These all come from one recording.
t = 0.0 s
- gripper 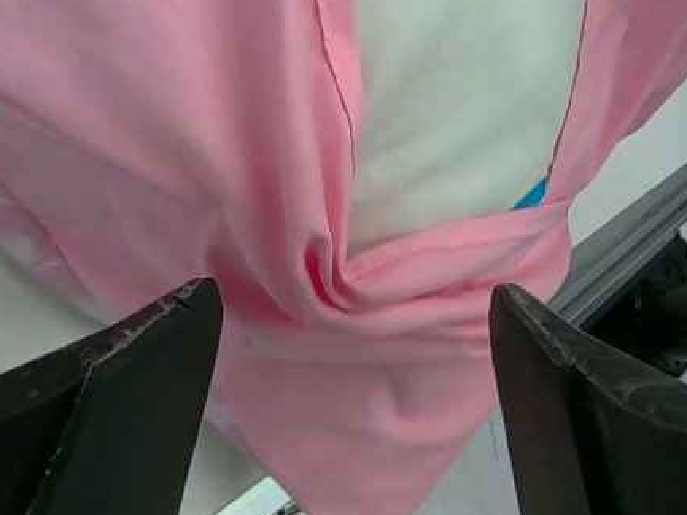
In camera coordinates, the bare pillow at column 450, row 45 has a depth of 18.7 centimetres.
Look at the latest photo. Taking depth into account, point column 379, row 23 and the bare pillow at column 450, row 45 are 2.8 centimetres apart.
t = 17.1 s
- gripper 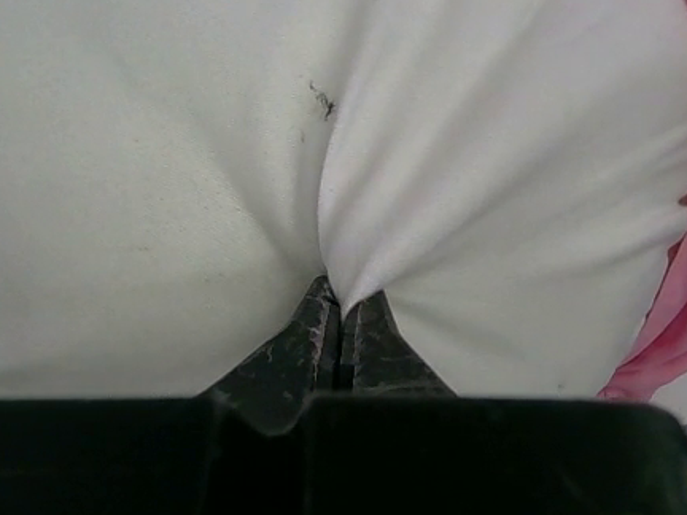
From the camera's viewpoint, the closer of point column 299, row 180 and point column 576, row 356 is point column 299, row 180.
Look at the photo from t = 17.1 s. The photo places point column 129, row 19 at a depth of 15.5 centimetres.
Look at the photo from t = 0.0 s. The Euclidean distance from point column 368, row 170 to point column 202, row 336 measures 7.2 centimetres.
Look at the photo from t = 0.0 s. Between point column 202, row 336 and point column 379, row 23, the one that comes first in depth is point column 202, row 336.
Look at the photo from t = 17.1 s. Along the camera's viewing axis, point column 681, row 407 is 44.0 centimetres out.
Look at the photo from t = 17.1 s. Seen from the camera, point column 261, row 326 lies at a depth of 16.2 centimetres.
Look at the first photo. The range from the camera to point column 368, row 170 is 18.4 centimetres.
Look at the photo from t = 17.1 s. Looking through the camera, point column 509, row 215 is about 17.6 centimetres away.
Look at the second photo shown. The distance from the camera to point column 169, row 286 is 15.4 centimetres.
